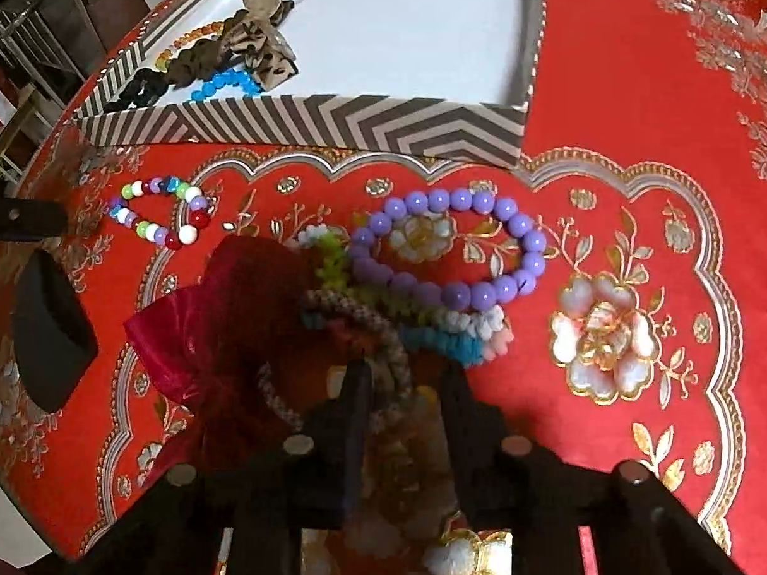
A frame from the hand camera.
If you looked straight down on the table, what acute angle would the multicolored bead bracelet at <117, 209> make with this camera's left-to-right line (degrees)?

28 degrees

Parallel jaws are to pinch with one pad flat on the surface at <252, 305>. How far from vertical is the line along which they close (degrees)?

16 degrees

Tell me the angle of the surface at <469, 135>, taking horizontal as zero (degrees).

87 degrees

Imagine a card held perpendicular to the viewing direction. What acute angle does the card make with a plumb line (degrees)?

65 degrees

